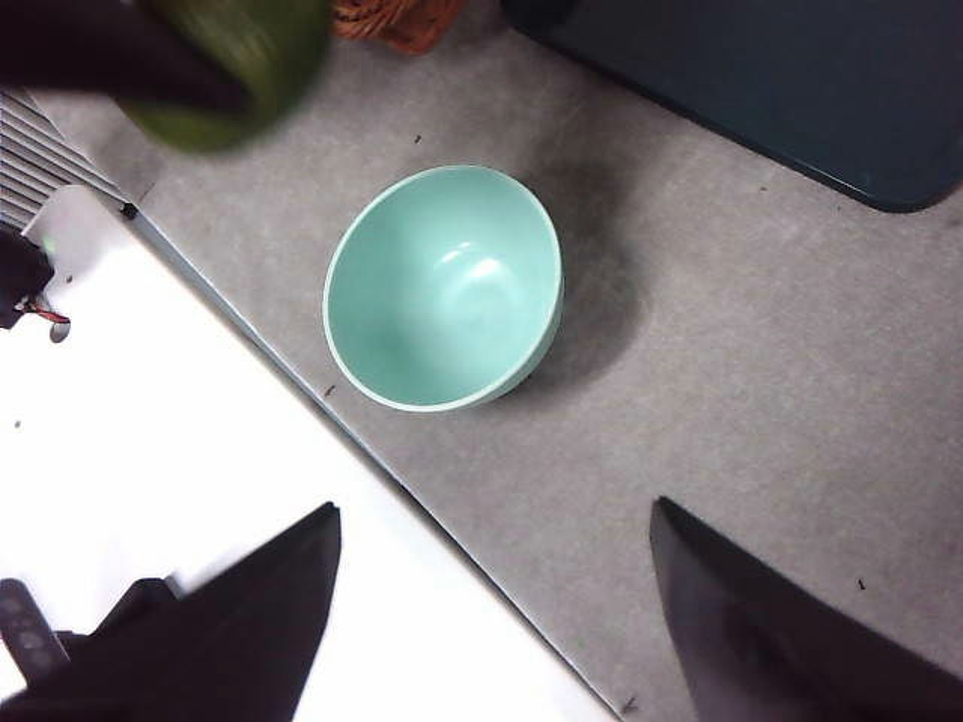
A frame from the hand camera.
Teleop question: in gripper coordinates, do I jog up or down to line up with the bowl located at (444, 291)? Down
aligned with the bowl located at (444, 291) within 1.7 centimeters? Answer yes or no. No
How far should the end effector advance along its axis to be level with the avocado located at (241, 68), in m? 0.049 meters
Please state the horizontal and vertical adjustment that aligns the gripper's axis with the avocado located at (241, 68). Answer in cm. Left by 5.3 centimeters, up by 7.7 centimeters
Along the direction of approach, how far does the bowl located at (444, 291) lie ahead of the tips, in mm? 249 millimeters
